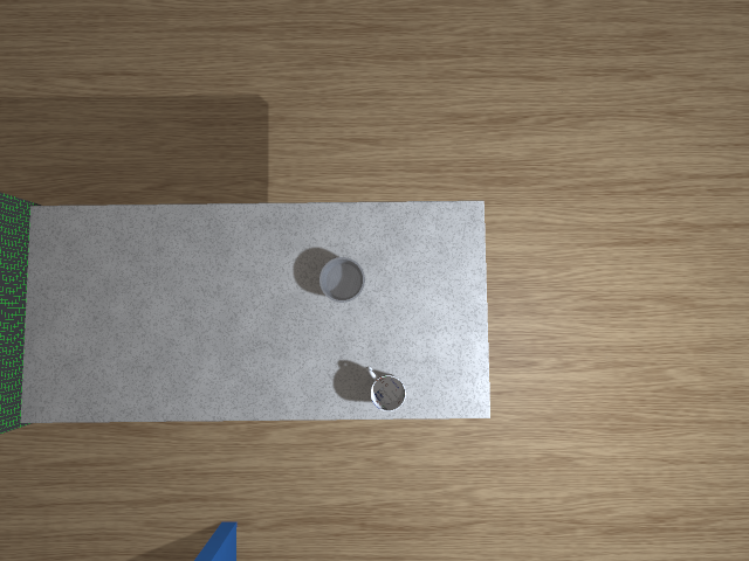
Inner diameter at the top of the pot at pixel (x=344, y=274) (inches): 3.9
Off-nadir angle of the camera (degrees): 4
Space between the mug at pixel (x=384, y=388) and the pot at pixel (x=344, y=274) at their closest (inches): 6.4
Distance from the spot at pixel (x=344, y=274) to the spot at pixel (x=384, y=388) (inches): 11.7
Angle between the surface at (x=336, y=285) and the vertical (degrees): 89
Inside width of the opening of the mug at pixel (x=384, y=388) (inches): 3.1
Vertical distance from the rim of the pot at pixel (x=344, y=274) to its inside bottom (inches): 1.5
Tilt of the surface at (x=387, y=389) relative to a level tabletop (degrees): 0
